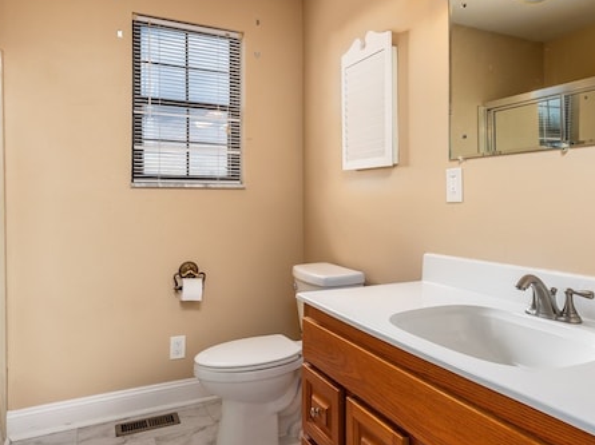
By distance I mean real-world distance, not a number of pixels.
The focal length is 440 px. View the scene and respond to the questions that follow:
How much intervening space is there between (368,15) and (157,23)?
3.83 feet

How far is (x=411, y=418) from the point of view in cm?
97

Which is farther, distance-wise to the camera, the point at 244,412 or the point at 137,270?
the point at 137,270

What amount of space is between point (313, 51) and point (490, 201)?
5.21 ft

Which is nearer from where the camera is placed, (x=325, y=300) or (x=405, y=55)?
(x=325, y=300)

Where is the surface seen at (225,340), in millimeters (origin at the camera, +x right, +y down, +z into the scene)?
(-405, 668, 2606)

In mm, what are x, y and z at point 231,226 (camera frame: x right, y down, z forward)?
(-372, 20, 2603)

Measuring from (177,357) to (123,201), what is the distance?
0.90m

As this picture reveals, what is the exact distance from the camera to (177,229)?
2486 mm

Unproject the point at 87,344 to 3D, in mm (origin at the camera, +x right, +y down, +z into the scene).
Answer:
(-1049, 608, 2347)

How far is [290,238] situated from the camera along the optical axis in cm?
274

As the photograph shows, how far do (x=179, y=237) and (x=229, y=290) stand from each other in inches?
16.4

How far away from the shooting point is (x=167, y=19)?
2.43 metres

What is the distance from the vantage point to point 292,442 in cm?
207

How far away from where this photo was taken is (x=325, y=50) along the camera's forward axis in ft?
7.97

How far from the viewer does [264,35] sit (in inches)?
104

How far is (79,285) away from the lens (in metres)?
2.32

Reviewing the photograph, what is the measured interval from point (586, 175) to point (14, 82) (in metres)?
2.40

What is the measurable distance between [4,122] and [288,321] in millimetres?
1793

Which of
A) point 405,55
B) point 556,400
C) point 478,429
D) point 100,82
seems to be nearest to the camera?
point 556,400

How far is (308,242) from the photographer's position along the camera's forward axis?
2.71 metres

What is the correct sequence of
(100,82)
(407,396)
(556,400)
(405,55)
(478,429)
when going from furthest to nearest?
(100,82), (405,55), (407,396), (478,429), (556,400)

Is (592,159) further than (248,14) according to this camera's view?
No
